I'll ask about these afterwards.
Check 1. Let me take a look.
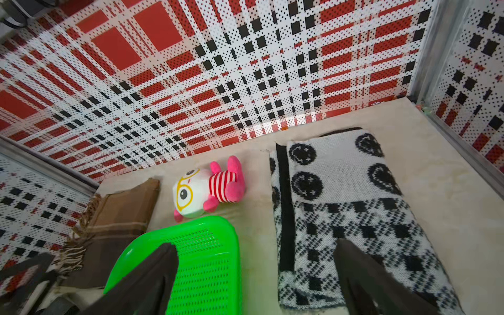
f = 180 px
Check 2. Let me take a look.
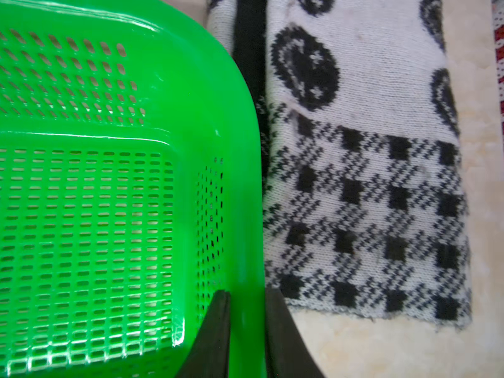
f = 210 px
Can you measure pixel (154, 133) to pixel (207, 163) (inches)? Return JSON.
{"answer_in": 2.6}
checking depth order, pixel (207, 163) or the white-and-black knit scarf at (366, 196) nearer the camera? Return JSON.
{"answer": "pixel (207, 163)"}
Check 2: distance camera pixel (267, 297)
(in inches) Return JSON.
{"answer_in": 3.5}
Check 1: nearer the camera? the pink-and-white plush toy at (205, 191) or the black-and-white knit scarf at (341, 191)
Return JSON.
{"answer": "black-and-white knit scarf"}
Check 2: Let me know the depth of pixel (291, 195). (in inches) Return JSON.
{"answer_in": 6.7}
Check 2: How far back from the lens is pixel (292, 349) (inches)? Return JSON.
{"answer_in": 2.5}
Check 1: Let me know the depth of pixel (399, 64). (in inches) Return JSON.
{"answer_in": 17.6}
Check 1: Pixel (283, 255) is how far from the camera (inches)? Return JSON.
{"answer_in": 12.9}
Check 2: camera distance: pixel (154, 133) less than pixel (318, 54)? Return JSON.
{"answer": true}
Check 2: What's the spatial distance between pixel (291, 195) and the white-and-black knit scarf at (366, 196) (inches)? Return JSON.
{"answer_in": 2.8}
